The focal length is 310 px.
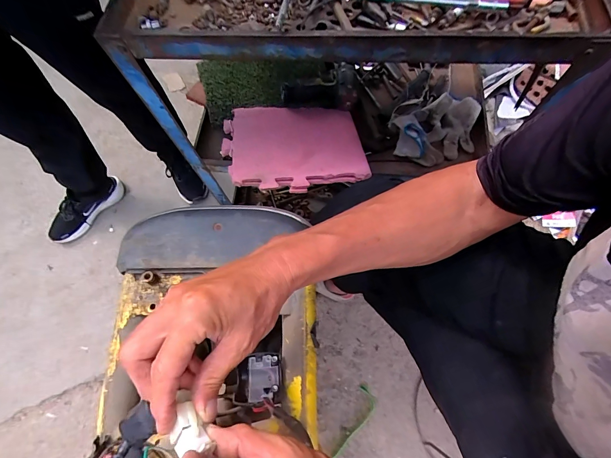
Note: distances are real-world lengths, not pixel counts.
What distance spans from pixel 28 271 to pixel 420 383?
1244 millimetres

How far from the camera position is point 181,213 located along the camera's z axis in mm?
438

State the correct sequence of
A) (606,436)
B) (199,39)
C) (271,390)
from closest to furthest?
(606,436) < (271,390) < (199,39)

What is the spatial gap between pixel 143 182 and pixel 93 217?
19.3 cm

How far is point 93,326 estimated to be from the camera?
934 mm

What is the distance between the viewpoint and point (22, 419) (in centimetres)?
84.6

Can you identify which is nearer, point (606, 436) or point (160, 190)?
point (606, 436)

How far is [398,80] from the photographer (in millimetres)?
763

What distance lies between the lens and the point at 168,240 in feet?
1.381

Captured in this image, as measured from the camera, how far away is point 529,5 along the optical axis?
414 millimetres

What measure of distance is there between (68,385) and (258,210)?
2.863 ft

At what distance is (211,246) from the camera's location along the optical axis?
41.8 cm

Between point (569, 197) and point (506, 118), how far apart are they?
3.061ft

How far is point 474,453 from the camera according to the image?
0.376m

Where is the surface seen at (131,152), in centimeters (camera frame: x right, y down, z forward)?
(-66.6, -29.3, 118.7)

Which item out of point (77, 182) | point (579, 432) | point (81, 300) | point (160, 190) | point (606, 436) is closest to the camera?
point (606, 436)

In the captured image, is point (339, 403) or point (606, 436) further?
point (339, 403)

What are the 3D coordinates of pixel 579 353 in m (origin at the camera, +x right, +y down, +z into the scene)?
(0.217, 0.099, 0.245)

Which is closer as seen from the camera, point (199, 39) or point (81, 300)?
point (199, 39)

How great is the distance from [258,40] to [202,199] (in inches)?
28.60

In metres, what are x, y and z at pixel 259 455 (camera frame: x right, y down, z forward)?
(-0.032, 0.156, 0.213)

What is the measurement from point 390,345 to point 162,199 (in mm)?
902

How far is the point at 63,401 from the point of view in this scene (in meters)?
0.863
